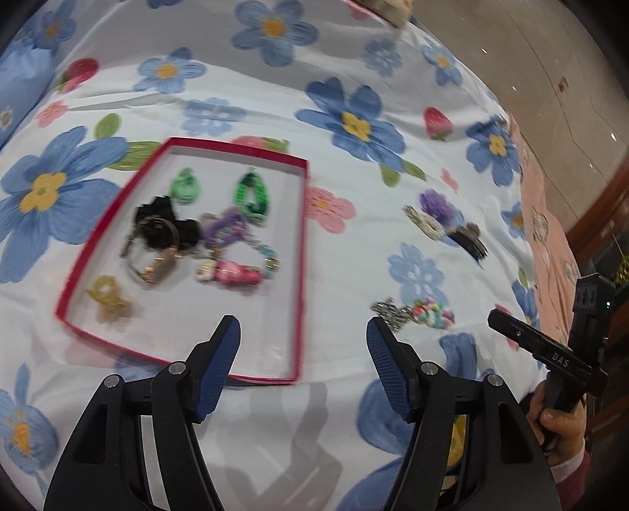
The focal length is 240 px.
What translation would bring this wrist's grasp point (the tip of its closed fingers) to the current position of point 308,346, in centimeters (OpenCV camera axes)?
(0.5, 4.1, 7.1)

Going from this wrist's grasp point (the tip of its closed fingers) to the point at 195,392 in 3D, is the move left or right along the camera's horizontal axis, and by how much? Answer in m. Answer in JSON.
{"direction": "left", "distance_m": 0.035}

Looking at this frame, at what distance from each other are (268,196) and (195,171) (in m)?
0.109

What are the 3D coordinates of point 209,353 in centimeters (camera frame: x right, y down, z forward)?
(-3.6, 3.6, 8.3)

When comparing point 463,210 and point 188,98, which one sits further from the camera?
point 463,210

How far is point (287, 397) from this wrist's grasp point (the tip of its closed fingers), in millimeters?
62

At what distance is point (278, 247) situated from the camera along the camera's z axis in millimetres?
256

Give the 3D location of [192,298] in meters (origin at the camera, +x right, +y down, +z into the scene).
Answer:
(-0.098, 0.035, 0.198)

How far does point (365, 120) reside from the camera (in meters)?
0.497

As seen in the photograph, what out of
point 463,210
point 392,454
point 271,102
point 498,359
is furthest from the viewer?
point 463,210

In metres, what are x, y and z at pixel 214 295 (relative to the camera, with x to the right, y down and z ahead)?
(-0.079, 0.032, 0.205)

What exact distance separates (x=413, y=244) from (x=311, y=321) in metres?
0.217

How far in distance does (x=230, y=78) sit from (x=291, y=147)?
0.722 feet

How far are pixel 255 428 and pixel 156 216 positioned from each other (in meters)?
0.214

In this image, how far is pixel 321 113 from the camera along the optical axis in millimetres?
456

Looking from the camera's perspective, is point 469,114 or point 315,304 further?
point 469,114

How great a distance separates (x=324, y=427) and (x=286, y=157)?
322 millimetres

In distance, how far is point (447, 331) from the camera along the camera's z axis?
0.260m

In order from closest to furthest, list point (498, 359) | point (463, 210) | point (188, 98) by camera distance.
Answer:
point (498, 359)
point (188, 98)
point (463, 210)

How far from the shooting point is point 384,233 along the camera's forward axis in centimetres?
33.0

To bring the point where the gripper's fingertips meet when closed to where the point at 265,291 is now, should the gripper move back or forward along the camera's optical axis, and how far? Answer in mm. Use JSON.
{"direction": "forward", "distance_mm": 91}

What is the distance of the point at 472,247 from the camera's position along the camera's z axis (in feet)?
1.298

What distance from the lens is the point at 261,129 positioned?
0.367m

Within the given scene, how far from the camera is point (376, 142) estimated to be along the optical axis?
0.499 m

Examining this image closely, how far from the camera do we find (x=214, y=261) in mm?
216

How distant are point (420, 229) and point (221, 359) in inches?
14.70

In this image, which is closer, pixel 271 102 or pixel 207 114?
pixel 207 114
